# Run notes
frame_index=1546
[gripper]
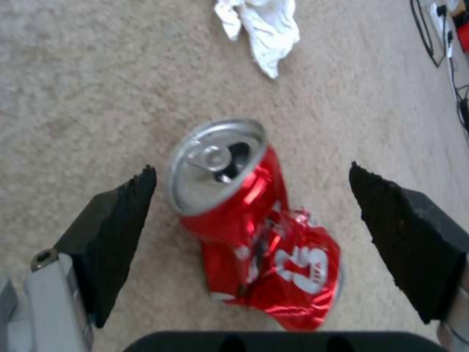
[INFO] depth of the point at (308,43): 29.7 centimetres.
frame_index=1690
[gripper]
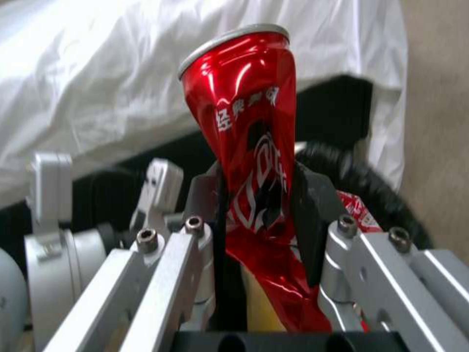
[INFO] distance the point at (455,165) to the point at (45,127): 105.0 centimetres.
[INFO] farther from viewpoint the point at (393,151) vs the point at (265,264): The point at (393,151).
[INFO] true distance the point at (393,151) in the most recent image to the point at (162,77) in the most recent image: 54.1 centimetres.
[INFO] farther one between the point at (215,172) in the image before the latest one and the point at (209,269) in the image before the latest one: The point at (209,269) in the image before the latest one.
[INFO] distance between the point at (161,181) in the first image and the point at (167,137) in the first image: 2.2 centimetres.
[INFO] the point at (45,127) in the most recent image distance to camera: 48.6 centimetres.
